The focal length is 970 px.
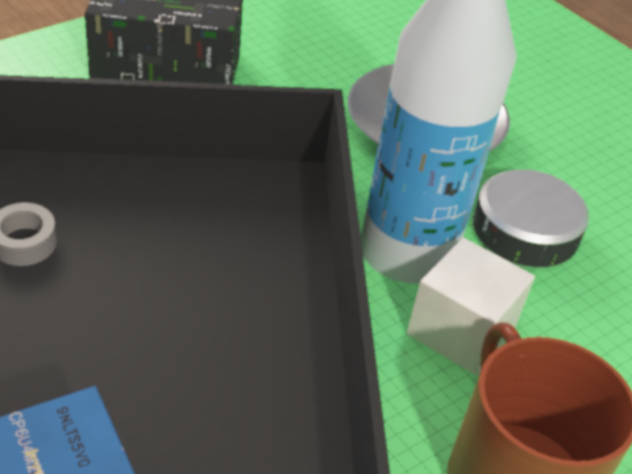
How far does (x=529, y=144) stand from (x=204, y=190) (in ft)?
0.982

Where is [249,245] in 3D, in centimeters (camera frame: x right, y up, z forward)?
(-5.2, -0.7, 75.0)

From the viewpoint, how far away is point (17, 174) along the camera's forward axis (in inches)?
30.73

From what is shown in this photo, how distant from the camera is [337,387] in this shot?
0.661m

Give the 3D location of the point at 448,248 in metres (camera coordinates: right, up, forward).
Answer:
(0.097, -0.008, 0.727)

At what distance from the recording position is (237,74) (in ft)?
3.008

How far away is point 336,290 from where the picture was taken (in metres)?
0.726

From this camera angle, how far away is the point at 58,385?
63.6 cm

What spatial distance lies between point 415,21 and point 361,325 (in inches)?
7.75

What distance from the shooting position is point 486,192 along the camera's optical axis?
30.49 inches

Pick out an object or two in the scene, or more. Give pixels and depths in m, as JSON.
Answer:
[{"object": "block", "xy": [466, 302], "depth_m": 0.656}, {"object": "bottle", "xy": [445, 92], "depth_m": 0.623}, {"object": "mug", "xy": [549, 419], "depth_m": 0.640}, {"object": "can", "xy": [529, 219], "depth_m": 0.757}]

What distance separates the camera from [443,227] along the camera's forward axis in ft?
2.315

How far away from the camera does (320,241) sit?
0.762 metres
